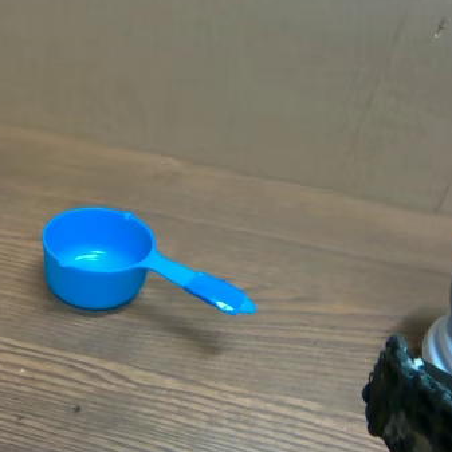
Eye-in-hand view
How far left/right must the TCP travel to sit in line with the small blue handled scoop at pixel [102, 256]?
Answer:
Left by 6 centimetres
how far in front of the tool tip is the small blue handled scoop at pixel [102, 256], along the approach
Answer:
26 centimetres
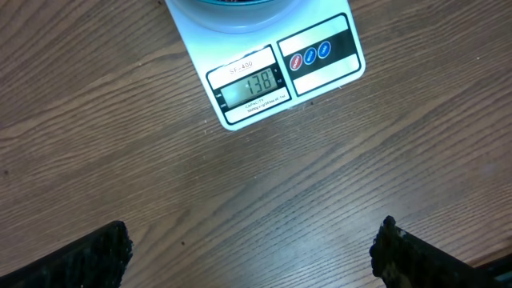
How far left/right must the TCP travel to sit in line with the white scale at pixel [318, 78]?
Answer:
Right by 6 centimetres
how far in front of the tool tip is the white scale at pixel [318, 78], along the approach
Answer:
19 centimetres
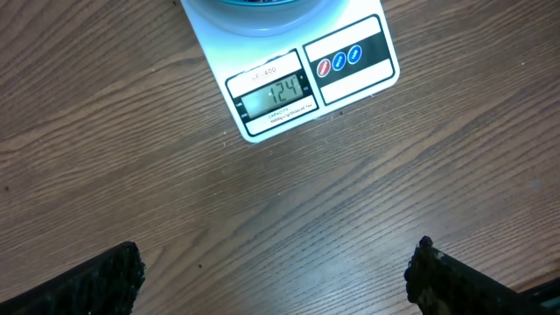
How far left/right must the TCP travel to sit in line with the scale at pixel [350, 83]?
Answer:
Right by 6 centimetres
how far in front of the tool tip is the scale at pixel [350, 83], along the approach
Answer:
19 centimetres
